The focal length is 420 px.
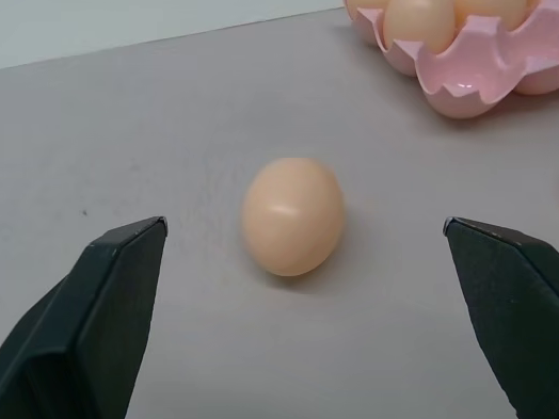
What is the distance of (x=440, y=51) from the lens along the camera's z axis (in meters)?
0.23

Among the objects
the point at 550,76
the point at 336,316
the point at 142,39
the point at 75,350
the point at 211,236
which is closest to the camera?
the point at 75,350

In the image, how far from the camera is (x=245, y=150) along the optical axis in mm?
214

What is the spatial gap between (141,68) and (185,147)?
0.10m

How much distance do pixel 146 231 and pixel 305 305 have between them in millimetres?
79

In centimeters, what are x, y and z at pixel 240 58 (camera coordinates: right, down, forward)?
(-2.7, -10.3, 28.3)

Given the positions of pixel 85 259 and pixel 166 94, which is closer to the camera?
pixel 85 259

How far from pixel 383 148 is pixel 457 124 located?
0.155 ft

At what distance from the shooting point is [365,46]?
0.29 meters

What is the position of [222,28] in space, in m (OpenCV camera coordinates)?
(-0.043, -0.138, 0.316)

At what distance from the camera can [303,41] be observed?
0.972 ft

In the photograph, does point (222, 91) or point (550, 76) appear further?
point (222, 91)

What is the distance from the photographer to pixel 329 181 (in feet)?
0.51

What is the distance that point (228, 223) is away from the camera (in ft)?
0.60

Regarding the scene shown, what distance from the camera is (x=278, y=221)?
14.6 cm

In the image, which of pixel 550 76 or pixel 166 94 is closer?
pixel 550 76

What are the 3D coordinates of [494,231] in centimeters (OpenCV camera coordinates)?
(4.4, 0.5, 8.8)

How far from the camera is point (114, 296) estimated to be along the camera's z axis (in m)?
0.07

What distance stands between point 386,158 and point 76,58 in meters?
0.23

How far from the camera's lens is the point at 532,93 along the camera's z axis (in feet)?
0.75

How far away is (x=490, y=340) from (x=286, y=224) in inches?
2.98

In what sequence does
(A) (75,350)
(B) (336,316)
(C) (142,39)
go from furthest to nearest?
(C) (142,39) > (B) (336,316) > (A) (75,350)

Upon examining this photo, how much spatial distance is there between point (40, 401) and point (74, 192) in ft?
0.52
